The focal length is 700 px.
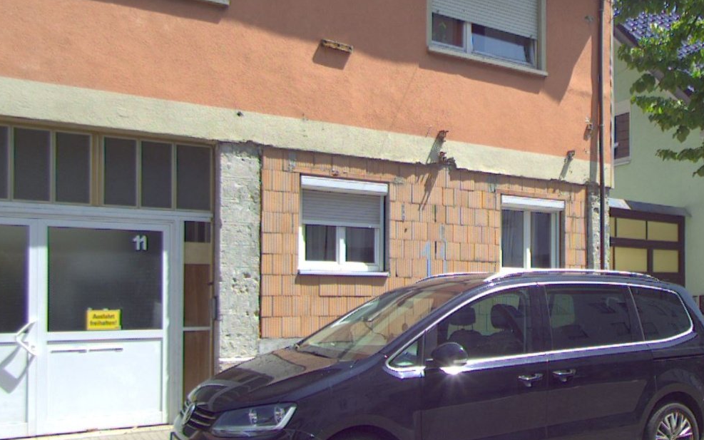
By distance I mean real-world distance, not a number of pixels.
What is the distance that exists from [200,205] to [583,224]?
6.04 metres

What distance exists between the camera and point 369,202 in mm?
9674

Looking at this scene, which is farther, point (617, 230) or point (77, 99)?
point (617, 230)

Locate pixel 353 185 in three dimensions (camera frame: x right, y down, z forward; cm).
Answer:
(4, -43, 946)

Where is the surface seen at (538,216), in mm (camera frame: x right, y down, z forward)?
(3315, -74, 12182)

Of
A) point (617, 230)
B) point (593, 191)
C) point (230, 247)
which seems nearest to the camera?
point (230, 247)

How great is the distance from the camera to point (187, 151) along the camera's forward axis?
8.90 m

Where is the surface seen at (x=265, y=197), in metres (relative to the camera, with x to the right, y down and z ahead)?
(-1.03, -0.25, 8.97)

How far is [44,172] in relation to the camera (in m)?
8.24

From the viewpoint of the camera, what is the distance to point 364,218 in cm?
961

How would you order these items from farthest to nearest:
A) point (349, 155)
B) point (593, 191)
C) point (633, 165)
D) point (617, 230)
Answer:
point (633, 165)
point (617, 230)
point (593, 191)
point (349, 155)

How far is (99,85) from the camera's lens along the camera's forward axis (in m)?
8.28

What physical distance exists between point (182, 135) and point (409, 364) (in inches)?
201

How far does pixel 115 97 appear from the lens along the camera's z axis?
8.31 m

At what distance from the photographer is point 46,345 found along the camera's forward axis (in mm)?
8103

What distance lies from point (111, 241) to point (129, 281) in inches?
223

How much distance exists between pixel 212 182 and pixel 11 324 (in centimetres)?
259

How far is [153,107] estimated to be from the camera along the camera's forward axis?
27.8 feet

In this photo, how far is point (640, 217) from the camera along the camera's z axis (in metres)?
13.1

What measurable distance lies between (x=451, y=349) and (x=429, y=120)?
583cm

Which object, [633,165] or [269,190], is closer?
[269,190]

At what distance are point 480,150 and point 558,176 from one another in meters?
1.55

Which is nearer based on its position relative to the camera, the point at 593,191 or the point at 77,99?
the point at 77,99
